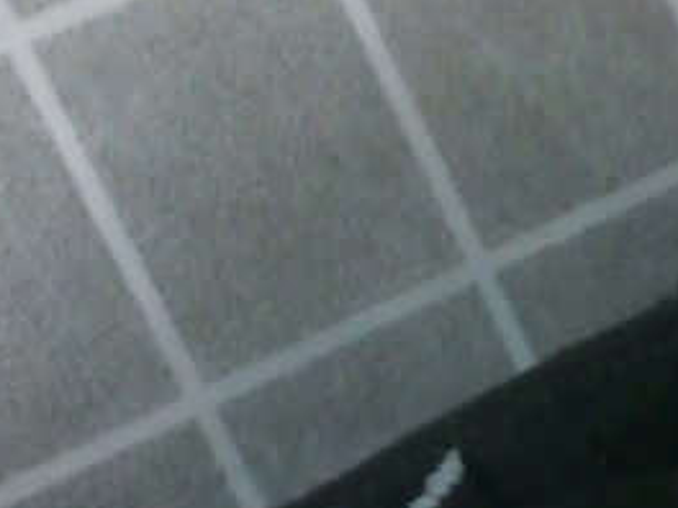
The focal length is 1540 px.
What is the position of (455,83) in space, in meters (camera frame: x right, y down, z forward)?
(0.015, -0.021, 0.194)

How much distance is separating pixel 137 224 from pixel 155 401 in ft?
0.069

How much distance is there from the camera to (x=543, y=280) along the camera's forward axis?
7.63 inches

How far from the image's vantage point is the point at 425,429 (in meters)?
0.186

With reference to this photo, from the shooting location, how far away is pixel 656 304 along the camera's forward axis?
18.6 centimetres

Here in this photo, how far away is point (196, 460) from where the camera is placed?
0.612ft

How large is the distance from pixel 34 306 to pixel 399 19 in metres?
0.056

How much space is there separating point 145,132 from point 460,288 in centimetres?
4.2

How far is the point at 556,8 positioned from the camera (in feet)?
0.644

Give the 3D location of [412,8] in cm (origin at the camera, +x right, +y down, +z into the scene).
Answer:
(0.9, -3.0, 19.4)

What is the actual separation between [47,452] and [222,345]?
0.078 feet

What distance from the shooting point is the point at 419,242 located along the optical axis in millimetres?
192

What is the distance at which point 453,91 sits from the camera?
19.4 centimetres

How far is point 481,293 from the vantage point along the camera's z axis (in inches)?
7.58

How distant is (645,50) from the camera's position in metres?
0.198

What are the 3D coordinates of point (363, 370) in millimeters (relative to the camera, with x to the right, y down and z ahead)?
(3, 14, 190)

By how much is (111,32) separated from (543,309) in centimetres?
6.2
